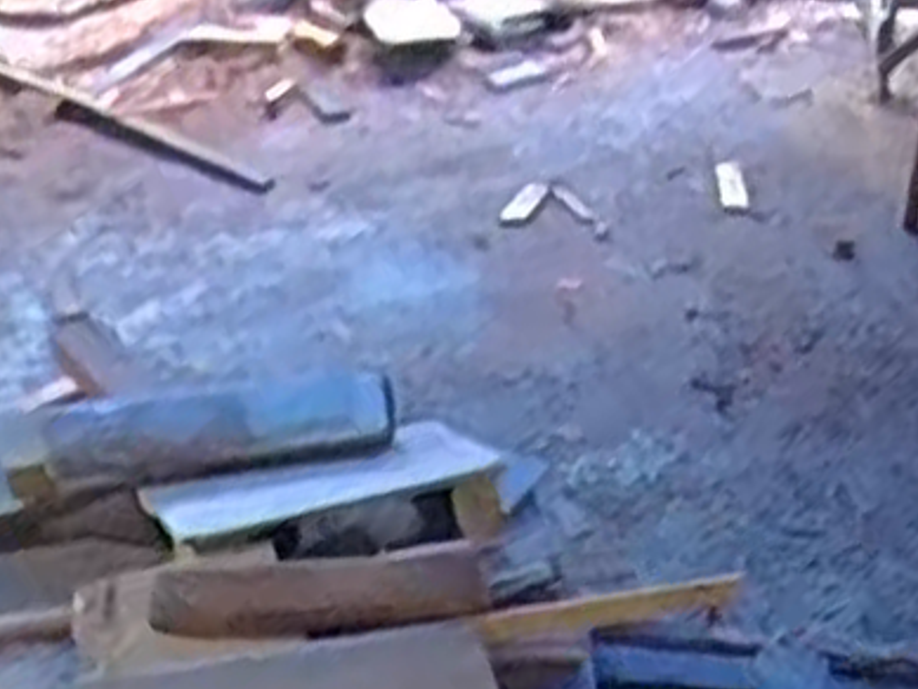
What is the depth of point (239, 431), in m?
1.105
